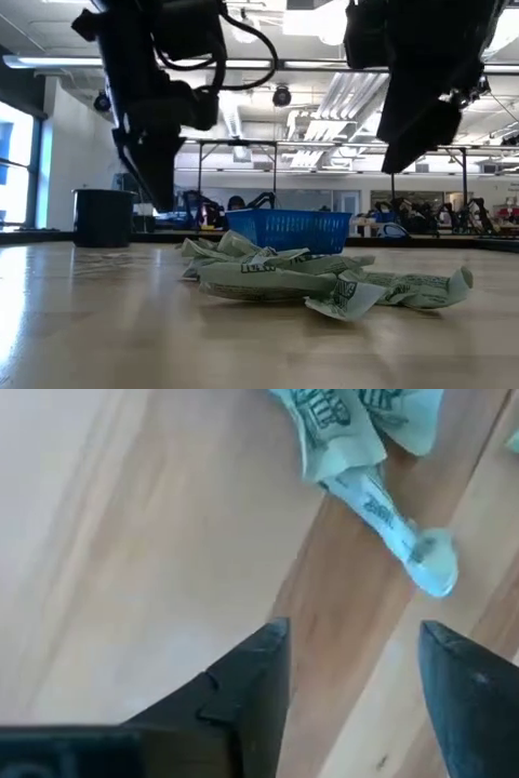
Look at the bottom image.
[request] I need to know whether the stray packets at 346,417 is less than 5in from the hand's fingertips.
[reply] yes
